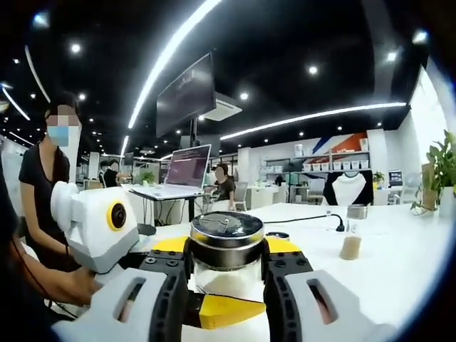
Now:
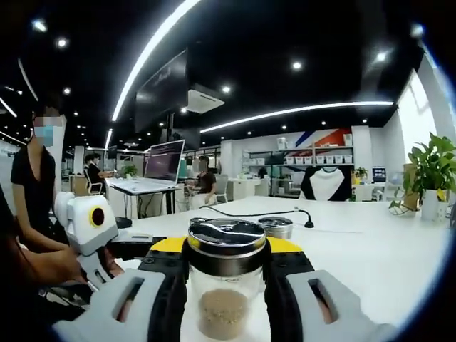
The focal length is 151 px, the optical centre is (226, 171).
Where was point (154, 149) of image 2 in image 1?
[177, 155]
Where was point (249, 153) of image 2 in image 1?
[266, 161]
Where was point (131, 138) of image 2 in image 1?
[147, 146]
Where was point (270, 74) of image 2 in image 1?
[286, 80]
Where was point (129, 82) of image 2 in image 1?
[147, 87]
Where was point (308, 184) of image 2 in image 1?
[331, 189]
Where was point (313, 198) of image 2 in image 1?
[336, 203]
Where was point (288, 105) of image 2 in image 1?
[304, 111]
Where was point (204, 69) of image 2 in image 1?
[221, 76]
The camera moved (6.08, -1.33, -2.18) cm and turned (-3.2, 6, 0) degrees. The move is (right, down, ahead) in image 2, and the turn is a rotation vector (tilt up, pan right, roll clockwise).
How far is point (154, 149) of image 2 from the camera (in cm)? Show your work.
Same point in image 1: (177, 155)
Lens distortion: too large to triangulate
Estimated depth ≈ 89.3 cm
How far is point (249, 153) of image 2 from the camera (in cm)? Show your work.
Same point in image 1: (266, 161)
Lens distortion: small
Corrected for the turn = (266, 161) rotated by (3.2, -6, 0) degrees = (250, 153)
Disparity in x = 250 − 249 = 1 px, too small to triangulate
Estimated depth ≈ 596.4 cm
